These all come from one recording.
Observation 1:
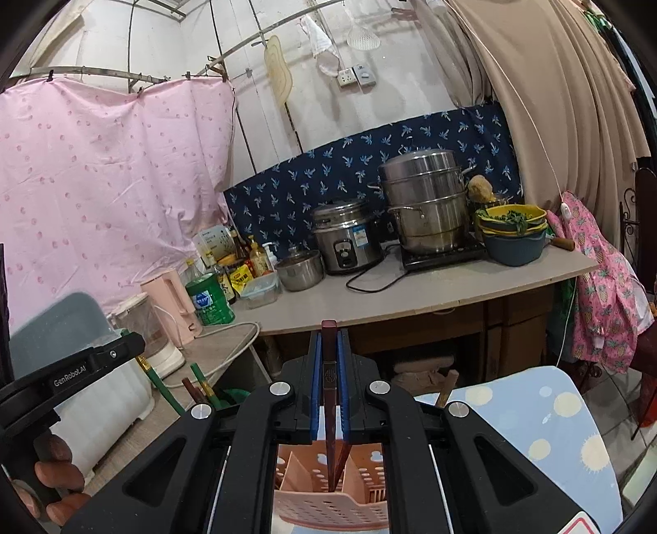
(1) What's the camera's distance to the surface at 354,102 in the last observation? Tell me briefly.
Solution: Somewhere near 40.2 inches.
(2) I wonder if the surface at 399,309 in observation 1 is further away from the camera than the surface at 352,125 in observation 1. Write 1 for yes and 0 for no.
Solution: 0
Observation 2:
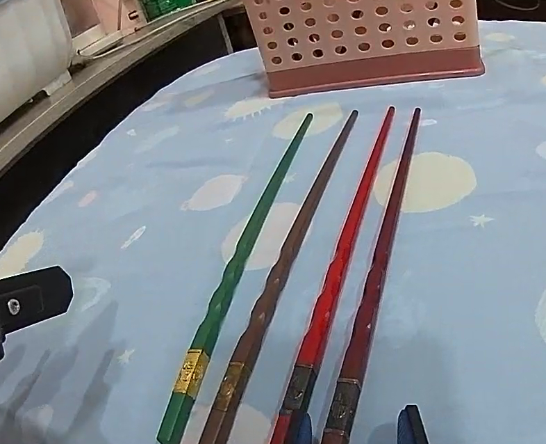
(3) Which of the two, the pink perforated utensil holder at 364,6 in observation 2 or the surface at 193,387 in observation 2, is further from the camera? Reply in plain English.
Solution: Looks like the pink perforated utensil holder at 364,6 in observation 2.
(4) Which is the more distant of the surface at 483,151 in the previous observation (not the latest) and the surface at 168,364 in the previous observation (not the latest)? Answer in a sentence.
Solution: The surface at 483,151 in the previous observation (not the latest) is farther.
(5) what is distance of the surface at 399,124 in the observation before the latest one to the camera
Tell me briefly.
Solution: Estimated at 36.4 inches.
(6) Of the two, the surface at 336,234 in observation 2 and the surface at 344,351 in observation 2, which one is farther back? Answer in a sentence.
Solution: The surface at 336,234 in observation 2 is the more distant one.
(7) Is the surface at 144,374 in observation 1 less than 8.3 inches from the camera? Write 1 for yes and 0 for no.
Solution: 0
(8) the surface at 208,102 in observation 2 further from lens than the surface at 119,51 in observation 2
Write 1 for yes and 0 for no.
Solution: 0
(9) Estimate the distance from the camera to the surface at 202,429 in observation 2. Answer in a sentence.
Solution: The surface at 202,429 in observation 2 sits about 5.4 inches away.
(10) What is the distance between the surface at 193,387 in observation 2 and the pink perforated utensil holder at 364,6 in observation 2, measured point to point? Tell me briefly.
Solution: Around 11.4 inches.
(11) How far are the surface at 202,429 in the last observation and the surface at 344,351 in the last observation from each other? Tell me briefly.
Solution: Roughly 2.3 inches in a straight line.
